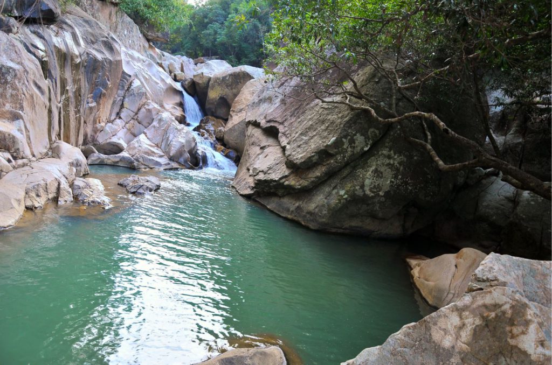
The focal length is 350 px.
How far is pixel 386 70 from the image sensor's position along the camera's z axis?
10648 millimetres

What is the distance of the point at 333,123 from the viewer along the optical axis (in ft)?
38.8

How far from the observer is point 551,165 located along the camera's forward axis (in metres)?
11.0

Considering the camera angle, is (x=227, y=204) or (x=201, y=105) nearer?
(x=227, y=204)

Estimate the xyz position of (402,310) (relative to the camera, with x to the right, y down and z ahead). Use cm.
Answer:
(253, 257, 701)

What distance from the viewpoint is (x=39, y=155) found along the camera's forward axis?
1106cm

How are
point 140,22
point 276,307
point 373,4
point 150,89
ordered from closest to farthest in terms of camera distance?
point 276,307 → point 373,4 → point 150,89 → point 140,22

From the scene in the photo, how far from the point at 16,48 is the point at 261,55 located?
33.1 m

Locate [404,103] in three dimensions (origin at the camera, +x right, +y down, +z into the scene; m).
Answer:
(4.18, -2.57, 11.38)

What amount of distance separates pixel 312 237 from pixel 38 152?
904cm

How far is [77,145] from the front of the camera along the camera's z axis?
16188 mm

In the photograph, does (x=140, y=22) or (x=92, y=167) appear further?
(x=140, y=22)

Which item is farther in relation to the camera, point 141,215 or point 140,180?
point 140,180

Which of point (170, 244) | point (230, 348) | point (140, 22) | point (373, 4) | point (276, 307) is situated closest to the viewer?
point (230, 348)

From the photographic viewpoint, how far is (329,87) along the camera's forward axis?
43.3 ft

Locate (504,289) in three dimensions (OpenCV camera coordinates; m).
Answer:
(2.16, 1.01, 3.32)

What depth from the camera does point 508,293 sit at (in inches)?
130

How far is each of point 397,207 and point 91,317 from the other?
30.0 feet

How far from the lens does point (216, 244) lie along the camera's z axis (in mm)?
8961

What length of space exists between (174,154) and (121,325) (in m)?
15.6

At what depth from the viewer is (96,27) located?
59.6 feet

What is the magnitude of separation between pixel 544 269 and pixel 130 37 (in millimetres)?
28230

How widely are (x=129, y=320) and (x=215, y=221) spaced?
18.6 ft
